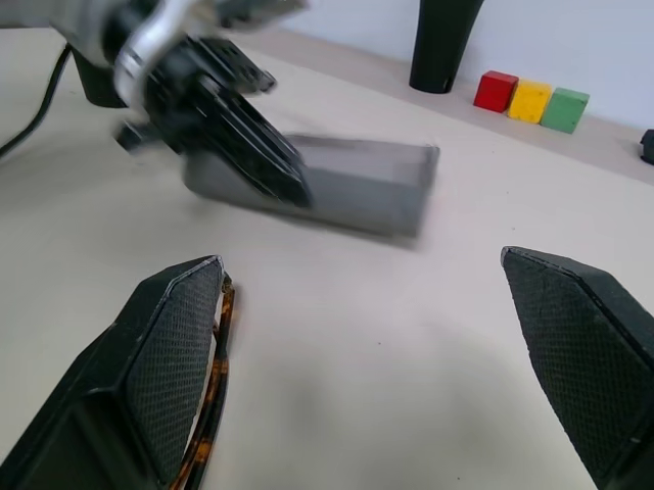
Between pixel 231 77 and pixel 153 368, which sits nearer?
pixel 153 368

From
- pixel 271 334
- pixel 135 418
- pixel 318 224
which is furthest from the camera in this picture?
pixel 318 224

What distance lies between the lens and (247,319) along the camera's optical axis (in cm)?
19.2

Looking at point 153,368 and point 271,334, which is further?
point 271,334

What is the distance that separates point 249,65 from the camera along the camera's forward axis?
0.226m

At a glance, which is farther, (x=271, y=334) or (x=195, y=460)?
(x=271, y=334)

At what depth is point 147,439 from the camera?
2.43 inches

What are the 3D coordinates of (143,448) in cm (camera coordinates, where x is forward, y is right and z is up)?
(6.1, -2.8, -3.1)

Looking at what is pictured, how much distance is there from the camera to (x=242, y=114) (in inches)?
8.34

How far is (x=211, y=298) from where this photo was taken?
95 mm

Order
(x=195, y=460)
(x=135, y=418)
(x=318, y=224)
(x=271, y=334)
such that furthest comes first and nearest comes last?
(x=318, y=224), (x=271, y=334), (x=195, y=460), (x=135, y=418)

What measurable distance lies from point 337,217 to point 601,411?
0.605 feet

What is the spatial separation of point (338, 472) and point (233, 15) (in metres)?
0.216

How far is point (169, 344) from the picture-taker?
70mm

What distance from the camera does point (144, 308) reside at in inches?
2.69

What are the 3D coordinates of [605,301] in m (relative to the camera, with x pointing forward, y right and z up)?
(0.068, 0.048, -0.009)

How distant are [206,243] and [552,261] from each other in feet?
0.622

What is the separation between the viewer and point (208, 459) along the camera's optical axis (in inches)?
5.53

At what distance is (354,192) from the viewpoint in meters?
0.228

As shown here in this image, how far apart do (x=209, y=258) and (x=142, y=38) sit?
15.0cm

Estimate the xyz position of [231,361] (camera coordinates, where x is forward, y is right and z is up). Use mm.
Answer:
(173, -40, -49)

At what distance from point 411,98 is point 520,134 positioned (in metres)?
0.144

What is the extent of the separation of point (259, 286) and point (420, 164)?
0.464 ft
